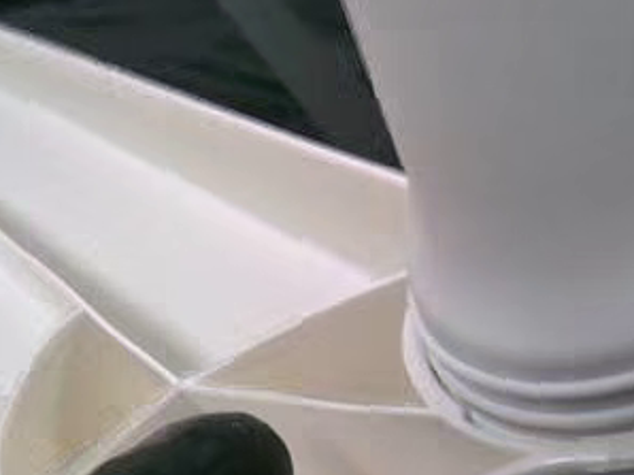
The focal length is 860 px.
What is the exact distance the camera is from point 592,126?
0.079m

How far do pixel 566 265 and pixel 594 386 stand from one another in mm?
14

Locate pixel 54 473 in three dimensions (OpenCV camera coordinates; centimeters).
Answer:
(-4.5, 4.1, 15.3)

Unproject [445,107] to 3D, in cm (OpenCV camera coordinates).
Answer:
(1.2, -1.2, 8.3)

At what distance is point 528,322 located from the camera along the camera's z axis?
0.304 ft

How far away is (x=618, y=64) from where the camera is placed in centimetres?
7.7

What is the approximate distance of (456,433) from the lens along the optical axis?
0.105m

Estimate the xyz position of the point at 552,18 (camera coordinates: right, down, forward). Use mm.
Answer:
(20, -19, 74)

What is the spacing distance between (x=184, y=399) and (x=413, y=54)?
0.078 meters

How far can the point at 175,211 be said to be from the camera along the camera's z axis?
0.238 m

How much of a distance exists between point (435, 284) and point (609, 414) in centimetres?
2.5

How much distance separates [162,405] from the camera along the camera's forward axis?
0.141 metres

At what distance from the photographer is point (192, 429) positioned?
0.286ft

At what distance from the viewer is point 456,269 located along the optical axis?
9.6 centimetres

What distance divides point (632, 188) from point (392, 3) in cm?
2.9

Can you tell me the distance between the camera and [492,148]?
0.082 metres
